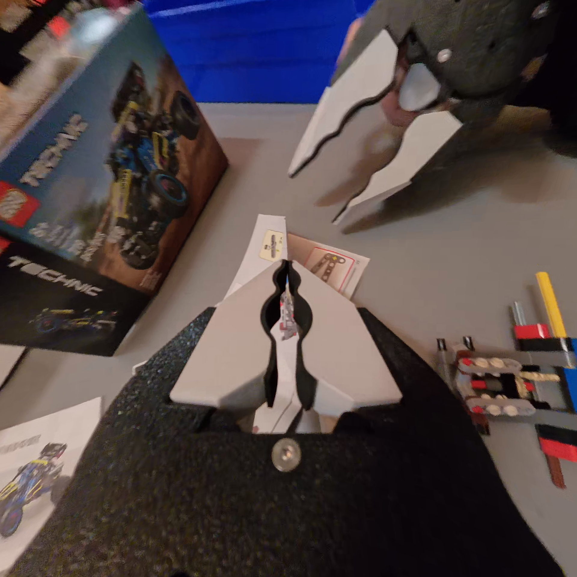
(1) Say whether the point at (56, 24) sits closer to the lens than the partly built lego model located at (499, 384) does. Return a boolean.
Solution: False
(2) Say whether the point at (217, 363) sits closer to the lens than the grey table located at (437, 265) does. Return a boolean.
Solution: True
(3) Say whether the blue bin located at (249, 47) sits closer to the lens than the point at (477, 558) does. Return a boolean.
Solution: False
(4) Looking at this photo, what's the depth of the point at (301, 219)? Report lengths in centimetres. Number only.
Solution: 24.7
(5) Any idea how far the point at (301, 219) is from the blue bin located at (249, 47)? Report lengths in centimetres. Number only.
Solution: 21.1
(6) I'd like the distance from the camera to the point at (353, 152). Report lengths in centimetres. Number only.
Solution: 26.4
